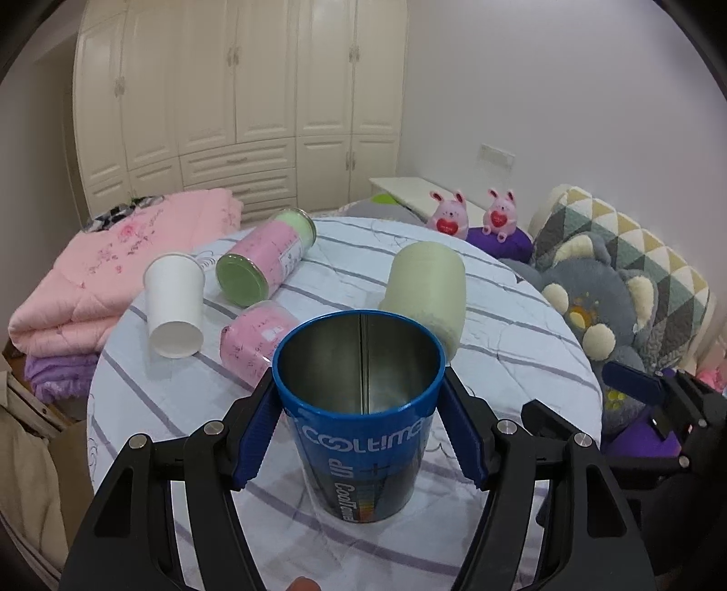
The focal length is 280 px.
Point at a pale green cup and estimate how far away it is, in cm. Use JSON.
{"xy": [427, 291], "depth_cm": 21.5}
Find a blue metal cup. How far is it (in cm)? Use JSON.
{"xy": [358, 423], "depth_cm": 7.9}
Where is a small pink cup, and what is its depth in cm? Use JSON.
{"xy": [252, 341], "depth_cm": 17.5}
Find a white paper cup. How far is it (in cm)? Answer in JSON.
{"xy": [175, 304], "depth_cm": 20.5}
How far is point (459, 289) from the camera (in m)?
0.232
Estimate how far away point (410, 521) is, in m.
0.129
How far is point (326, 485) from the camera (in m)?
0.105
